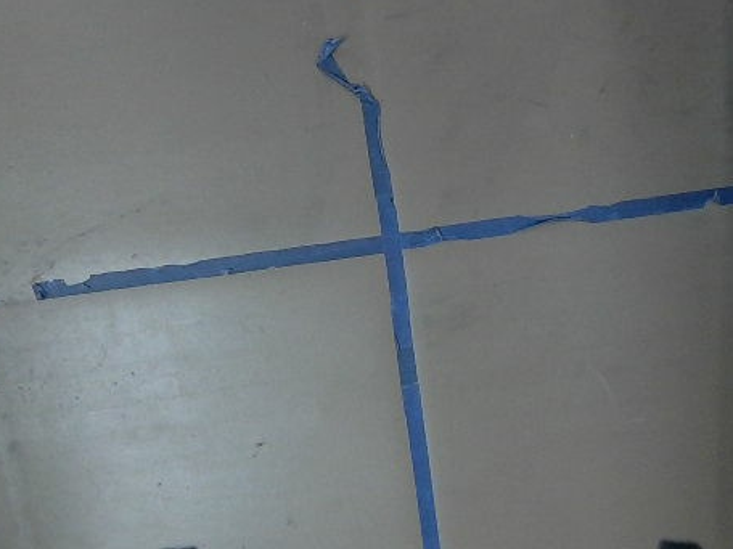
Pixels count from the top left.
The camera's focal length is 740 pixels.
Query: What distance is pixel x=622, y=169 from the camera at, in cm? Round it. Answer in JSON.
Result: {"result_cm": 41}
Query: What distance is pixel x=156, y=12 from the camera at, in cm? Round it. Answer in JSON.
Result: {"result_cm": 40}
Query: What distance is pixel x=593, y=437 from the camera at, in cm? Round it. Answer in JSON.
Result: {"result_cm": 44}
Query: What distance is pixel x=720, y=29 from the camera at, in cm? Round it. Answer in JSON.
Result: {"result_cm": 39}
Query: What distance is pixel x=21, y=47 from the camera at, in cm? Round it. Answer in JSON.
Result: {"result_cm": 41}
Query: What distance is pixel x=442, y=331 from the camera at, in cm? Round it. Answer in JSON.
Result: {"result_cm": 43}
